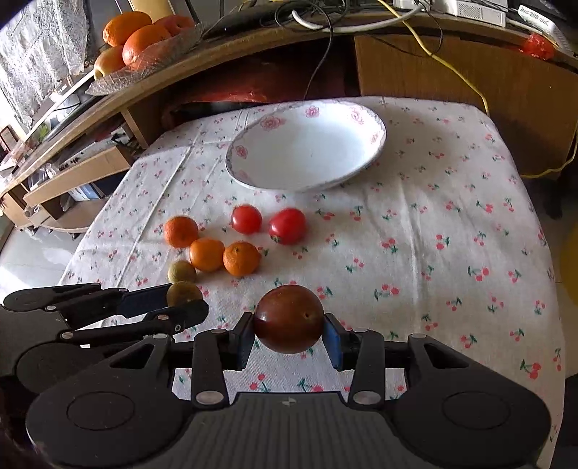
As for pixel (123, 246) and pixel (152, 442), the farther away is pixel (123, 246).
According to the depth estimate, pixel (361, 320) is 7 inches from the camera.
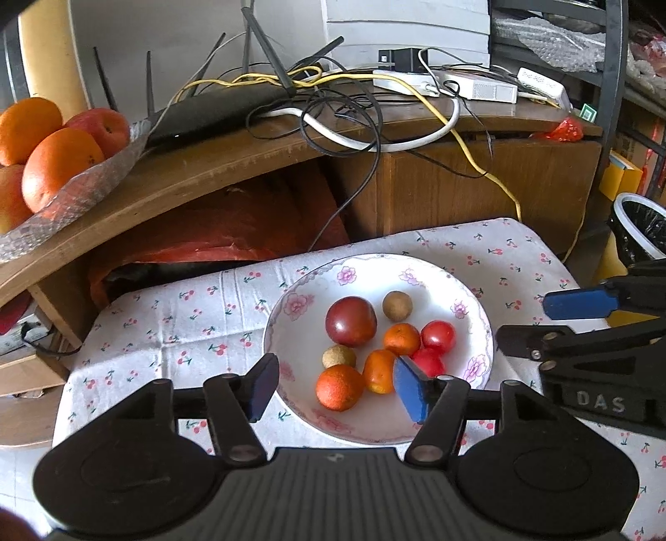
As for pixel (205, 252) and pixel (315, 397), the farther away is pixel (205, 252).
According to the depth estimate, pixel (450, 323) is 10 inches from the camera.
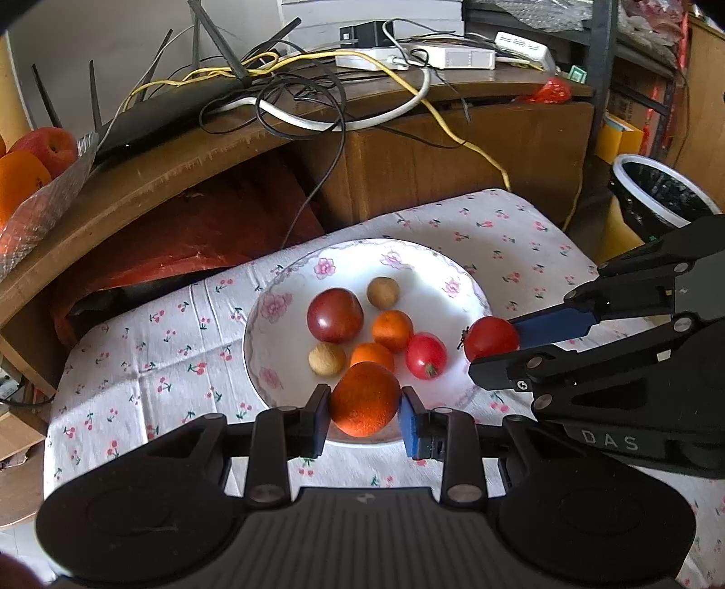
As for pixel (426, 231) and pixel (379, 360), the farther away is pixel (426, 231).
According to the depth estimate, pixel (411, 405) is 5 inches from the camera.
